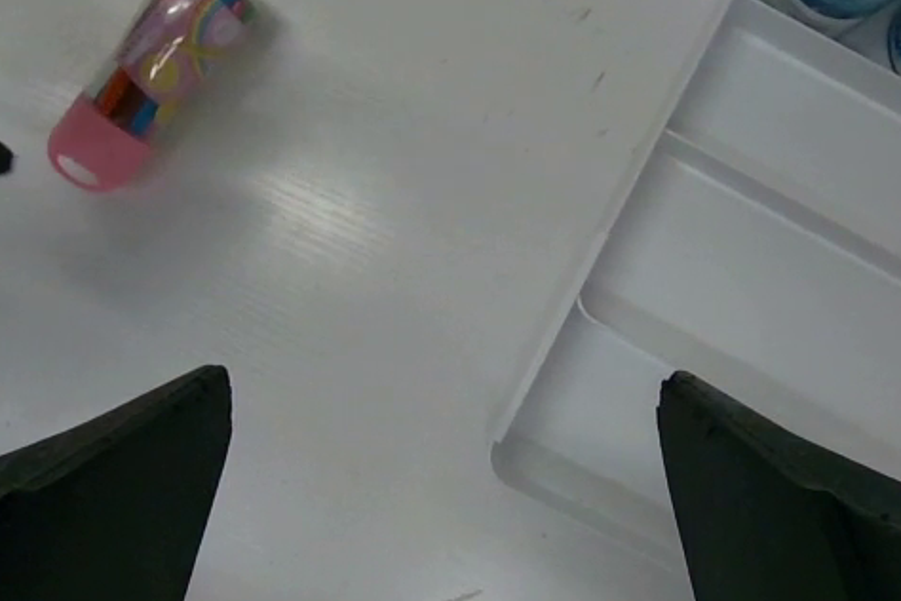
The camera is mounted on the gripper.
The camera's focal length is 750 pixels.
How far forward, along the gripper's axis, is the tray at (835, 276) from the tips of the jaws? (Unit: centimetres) 18.5 cm.
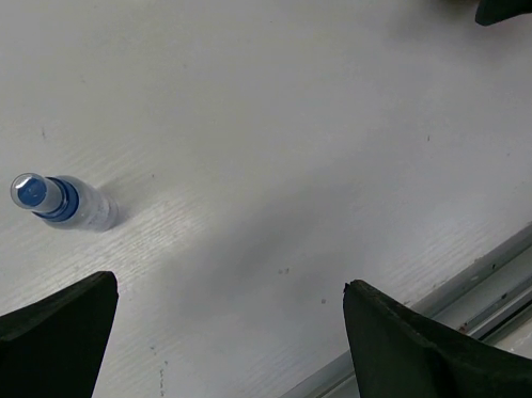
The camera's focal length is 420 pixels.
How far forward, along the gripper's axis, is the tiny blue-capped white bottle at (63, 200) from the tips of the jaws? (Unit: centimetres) 6.8 cm.
